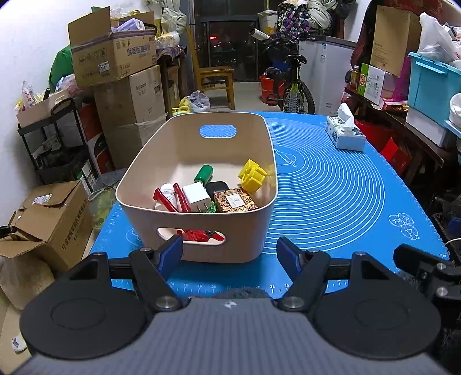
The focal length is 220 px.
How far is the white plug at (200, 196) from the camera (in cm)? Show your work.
Actual span ~ 3.6 cm
Edges: (187, 202), (208, 194)
Apparent span = sqrt((208 - 187)**2 + (202 - 194)**2) = 22 px
Depth = focal length * actual span / apparent span = 220 * 3.6 / 22 = 36.0 cm
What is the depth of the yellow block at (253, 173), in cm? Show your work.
Actual span ~ 4.6 cm
Edges: (243, 189), (259, 165)
Apparent span = sqrt((259 - 243)**2 + (189 - 165)**2) = 29 px
Depth = focal length * actual span / apparent span = 220 * 4.6 / 29 = 34.9 cm
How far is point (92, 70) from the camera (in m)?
0.720
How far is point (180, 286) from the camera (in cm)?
26.7
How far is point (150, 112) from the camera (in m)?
1.106
